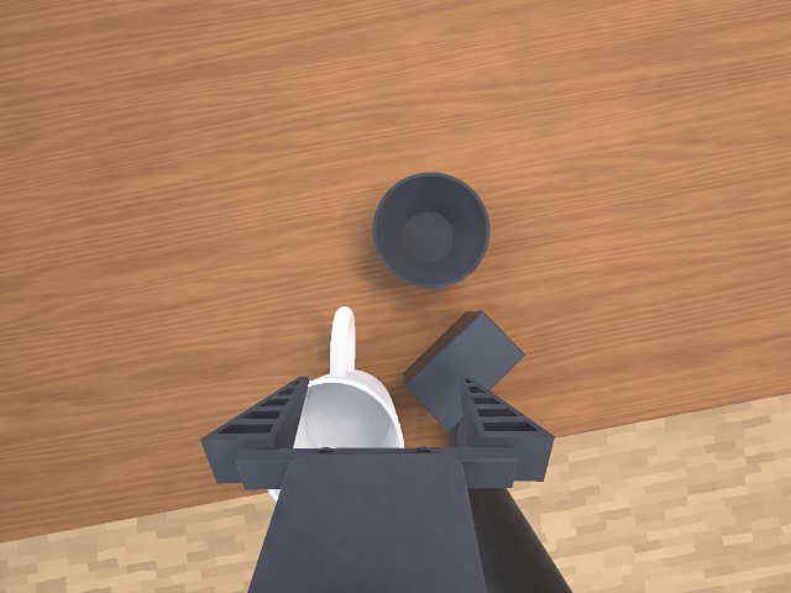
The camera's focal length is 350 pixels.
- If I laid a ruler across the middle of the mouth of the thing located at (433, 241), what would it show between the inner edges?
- Roughly 77 millimetres.
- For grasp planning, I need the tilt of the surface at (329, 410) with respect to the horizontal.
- Roughly 0°.
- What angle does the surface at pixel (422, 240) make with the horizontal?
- Roughly 0°.
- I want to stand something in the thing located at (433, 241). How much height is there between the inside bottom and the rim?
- Roughly 23 millimetres.
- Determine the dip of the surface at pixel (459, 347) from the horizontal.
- Roughly 1°.
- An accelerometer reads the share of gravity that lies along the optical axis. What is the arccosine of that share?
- Roughly 3°.
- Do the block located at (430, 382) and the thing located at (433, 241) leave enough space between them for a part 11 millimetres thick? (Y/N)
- Y.
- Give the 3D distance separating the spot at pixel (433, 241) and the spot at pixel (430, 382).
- Roughly 109 millimetres.
